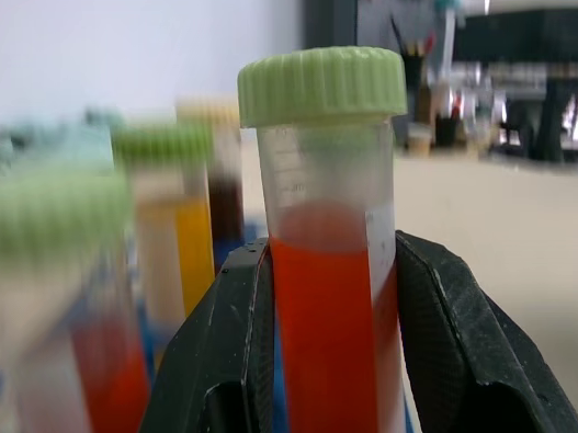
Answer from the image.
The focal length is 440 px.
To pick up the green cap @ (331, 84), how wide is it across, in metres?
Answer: I'd put it at 0.012 m.
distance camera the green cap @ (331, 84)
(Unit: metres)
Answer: I'd estimate 0.072 m.
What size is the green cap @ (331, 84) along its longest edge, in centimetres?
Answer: 3.1 cm end to end.
